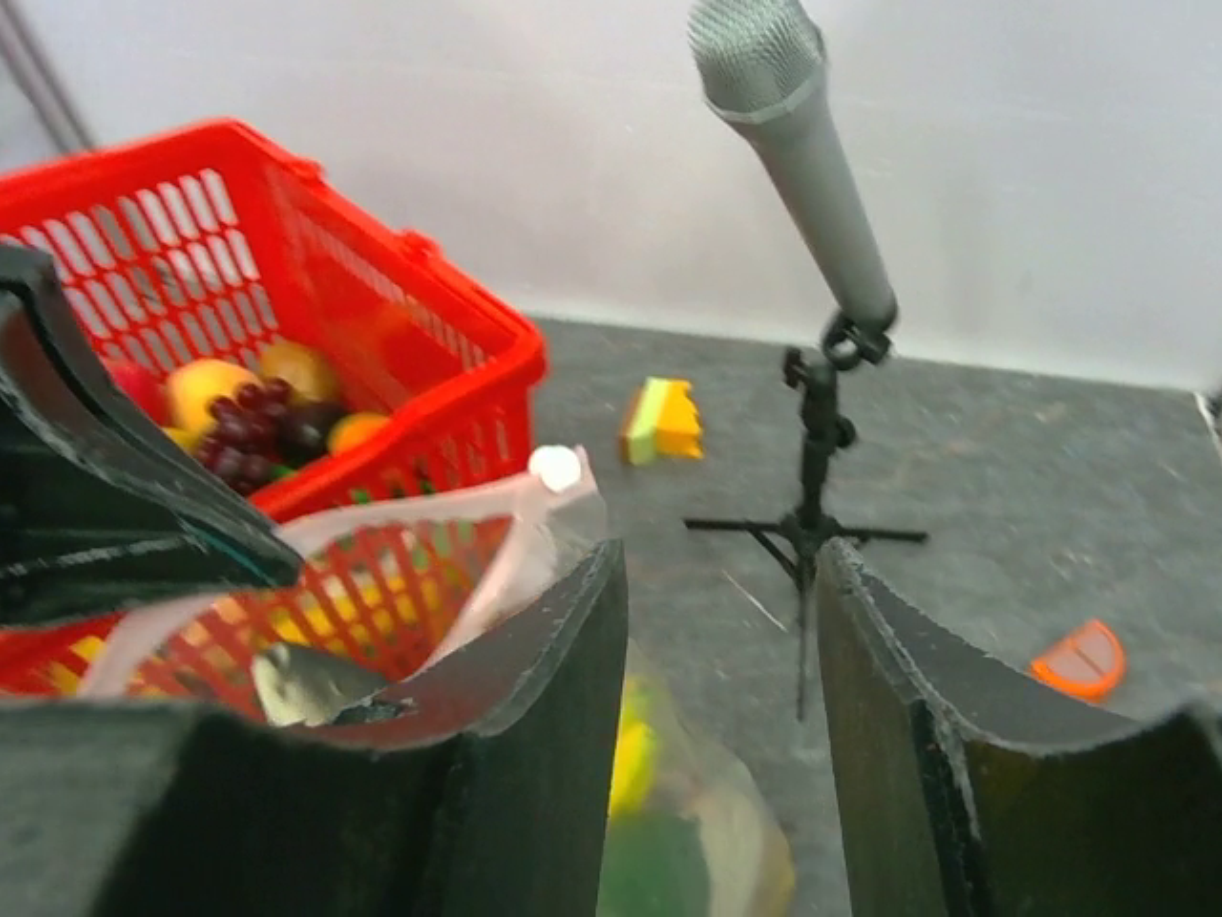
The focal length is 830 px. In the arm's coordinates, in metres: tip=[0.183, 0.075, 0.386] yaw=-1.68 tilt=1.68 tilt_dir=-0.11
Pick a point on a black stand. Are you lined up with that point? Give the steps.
Black stand: pixel (802, 524)
Where the gripper would land if it went straight down: below the image
Error right in the image: about 0.050 m
Error up in the image: about 0.272 m
Image right, in the arm's axes = (cos(yaw), sin(yaw)) = (cos(-1.68), sin(-1.68)) = (-0.109, -0.994)
Image up, in the arm's axes = (-sin(yaw), cos(yaw)) = (0.994, -0.109)
Move = error right * image right + error up * image up = 0.050 * (-0.109, -0.994) + 0.272 * (0.994, -0.109) = (0.265, -0.079) m
New position = tip + move = (0.183, 0.075) + (0.265, -0.079) = (0.448, -0.004) m
Length of the move = sqrt(0.265^2 + (-0.079)^2) = 0.277 m
Lined up (within 0.02 m)? 0.277 >= 0.02, so no
